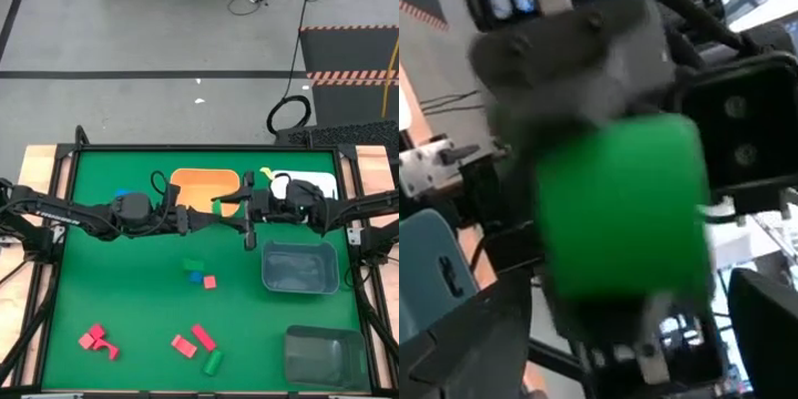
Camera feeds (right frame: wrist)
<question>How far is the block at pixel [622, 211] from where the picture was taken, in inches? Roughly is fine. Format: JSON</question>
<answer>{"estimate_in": 3}</answer>
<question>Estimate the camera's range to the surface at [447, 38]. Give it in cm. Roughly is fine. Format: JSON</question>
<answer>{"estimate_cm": 323}</answer>
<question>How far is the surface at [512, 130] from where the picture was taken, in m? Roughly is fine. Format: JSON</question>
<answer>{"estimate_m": 0.10}</answer>
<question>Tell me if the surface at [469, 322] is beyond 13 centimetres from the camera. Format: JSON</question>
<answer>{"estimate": false}</answer>
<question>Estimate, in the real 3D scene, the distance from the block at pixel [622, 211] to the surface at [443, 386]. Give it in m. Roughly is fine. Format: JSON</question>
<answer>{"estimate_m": 0.04}</answer>
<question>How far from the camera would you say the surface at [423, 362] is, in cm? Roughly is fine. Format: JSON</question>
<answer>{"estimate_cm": 6}</answer>
